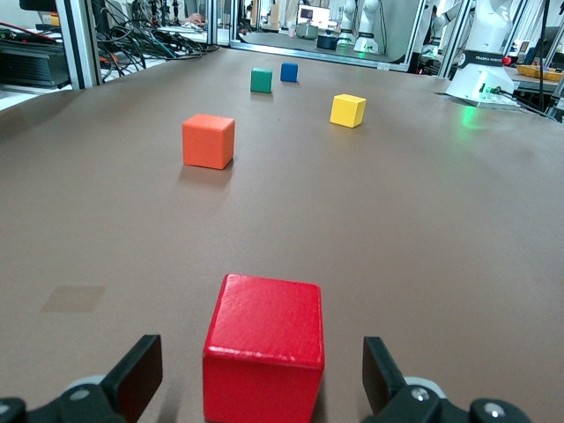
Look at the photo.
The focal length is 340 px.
Distance from the claw tips to the red block near (263, 348) is estimated at three centimetres.
